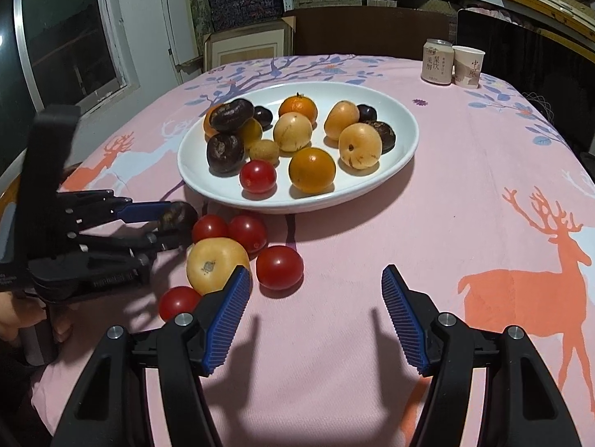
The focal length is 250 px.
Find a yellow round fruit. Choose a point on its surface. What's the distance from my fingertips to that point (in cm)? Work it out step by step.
Where the fingertips would meet: pixel (319, 275), depth ≈ 12.9 cm
Yellow round fruit: pixel (311, 168), depth ≈ 19.1 cm
Forward = object depth − fingertip depth = 19.1 − 12.9 = 6.2 cm
Right of the fingertips ≈ -0.5 cm
Down from the fingertips ≈ -6.4 cm
Distance = √(forward² + right² + down²) = √(6.2² + (-0.5)² + (-6.4)²) = 8.9 cm
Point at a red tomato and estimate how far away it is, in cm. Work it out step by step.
Position in the image: (279, 265)
Edge pixels: (256, 267), (303, 267)
Size in pixels = 303 − 256 = 47 px
Physical size ≈ 3.0 cm
Distance from the camera = focal length × physical size ÷ size in pixels = 250 × 3.0 ÷ 47 = 16.0 cm
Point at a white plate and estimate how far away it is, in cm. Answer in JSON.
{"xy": [191, 174], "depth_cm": 21.4}
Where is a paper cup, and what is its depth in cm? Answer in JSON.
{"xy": [469, 59], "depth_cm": 37.0}
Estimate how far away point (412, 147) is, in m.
0.204
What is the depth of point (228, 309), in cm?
8.3
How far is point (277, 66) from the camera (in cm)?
56.8
